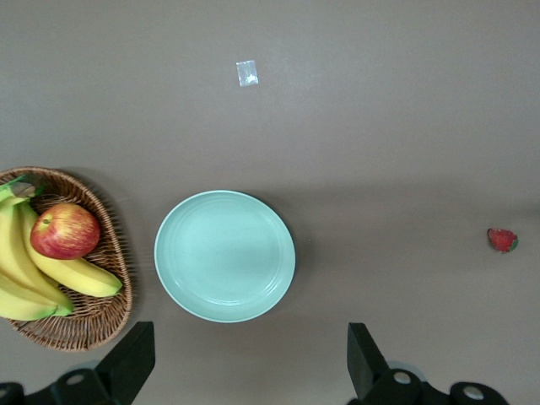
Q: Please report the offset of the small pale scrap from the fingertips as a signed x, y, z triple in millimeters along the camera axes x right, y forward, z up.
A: [-22, 261, 234]
